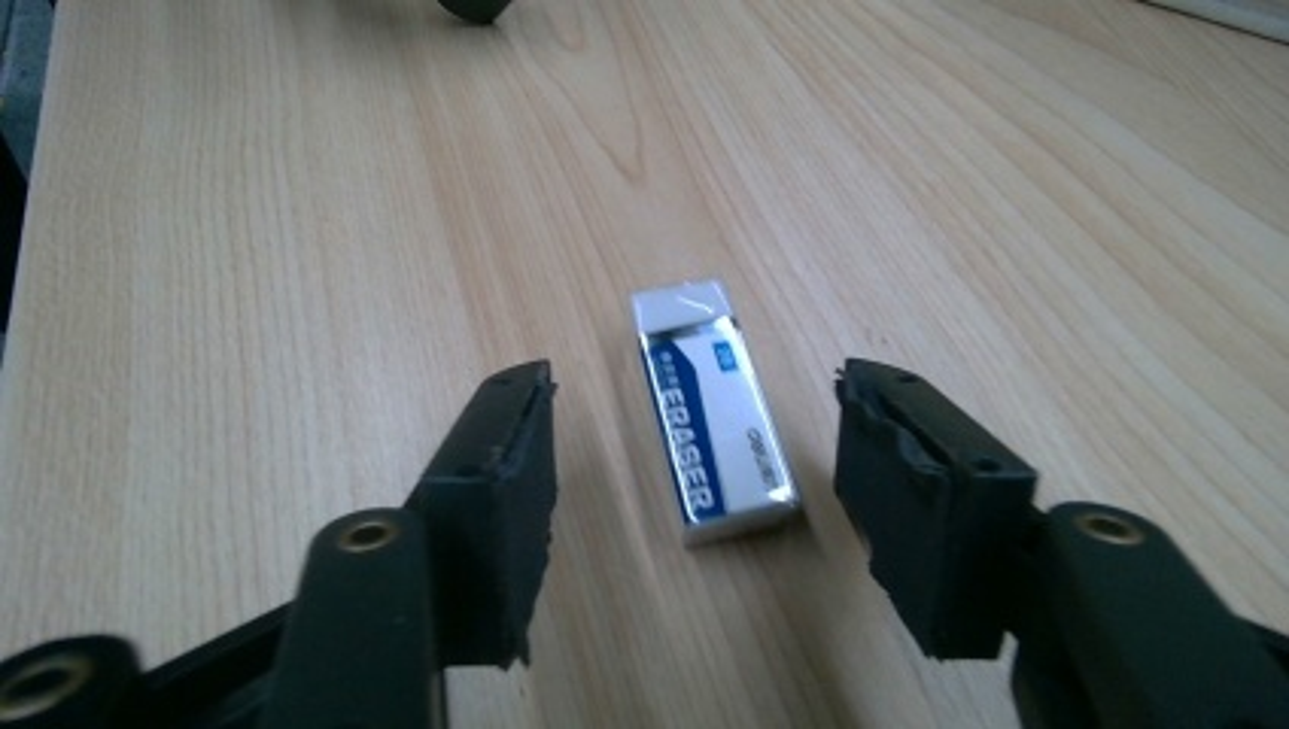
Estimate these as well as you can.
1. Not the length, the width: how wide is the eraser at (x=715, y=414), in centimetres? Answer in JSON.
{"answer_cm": 1.7}
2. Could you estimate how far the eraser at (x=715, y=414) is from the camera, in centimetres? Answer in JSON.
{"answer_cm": 10.5}
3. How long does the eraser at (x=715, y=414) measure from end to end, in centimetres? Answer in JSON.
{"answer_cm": 4.4}
